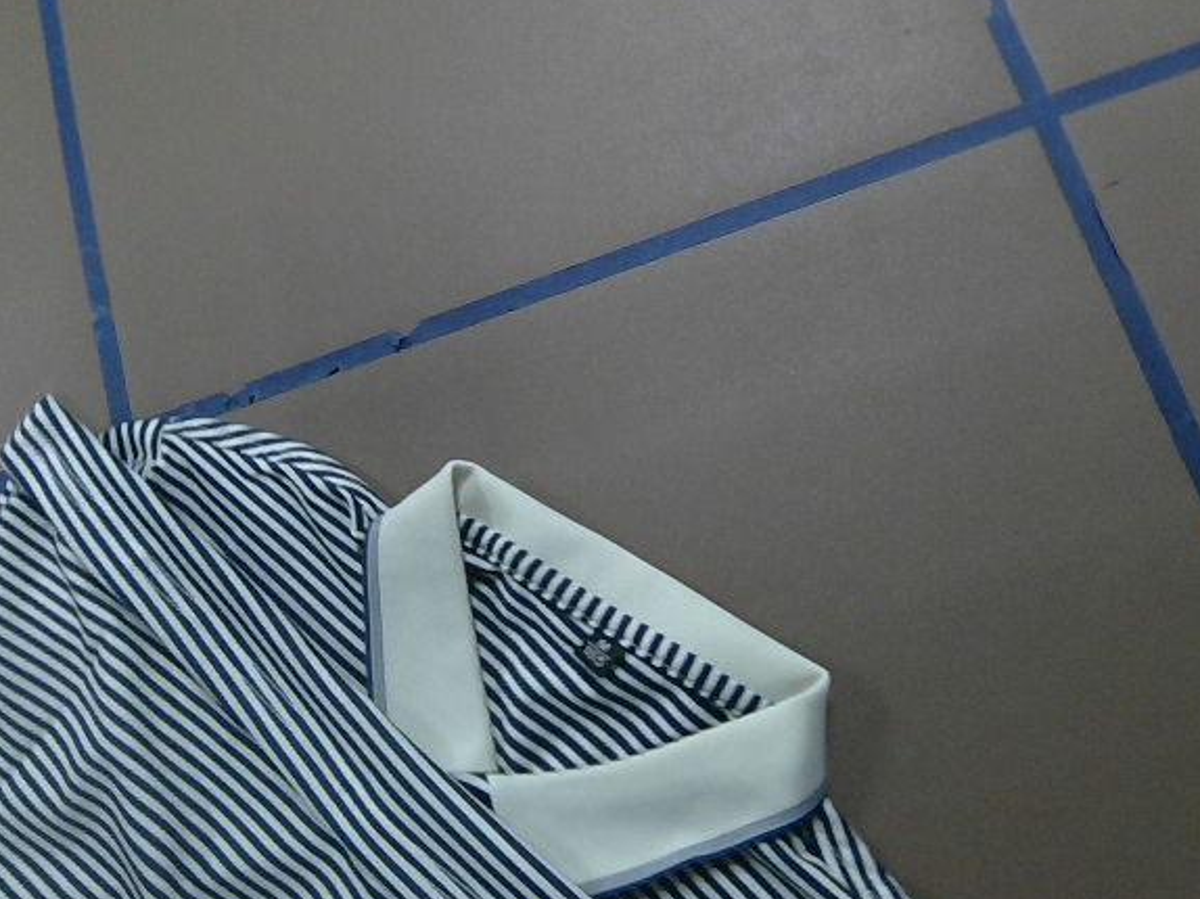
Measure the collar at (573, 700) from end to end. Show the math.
Physical span ~ 17.5 cm
Endpoints: (368, 577), (784, 827)
Span in the image = sqrt((784 - 368)**2 + (827 - 577)**2) = 485 px
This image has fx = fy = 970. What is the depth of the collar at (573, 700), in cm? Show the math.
Depth = focal length * physical span / span in the image = 970 * 17.5 / 485 = 35.0 cm
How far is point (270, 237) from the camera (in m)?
0.417
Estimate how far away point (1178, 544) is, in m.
0.330
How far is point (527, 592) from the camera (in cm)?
35.6
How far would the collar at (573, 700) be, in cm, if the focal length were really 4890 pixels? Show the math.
Depth = focal length * physical span / span in the image = 4890 * 17.5 / 485 = 176.4 cm
